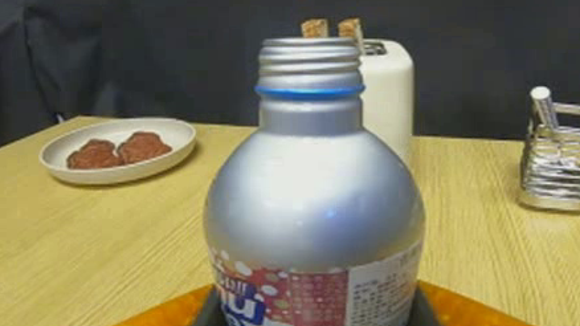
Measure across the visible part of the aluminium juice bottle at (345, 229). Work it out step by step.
Physical size ≈ 6.1 cm
Opposite edges: (205, 229), (423, 229)
Size in the image = 423 − 205 = 218 px
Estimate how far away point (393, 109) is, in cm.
37.8
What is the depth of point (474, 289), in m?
0.258
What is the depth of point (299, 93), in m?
0.109
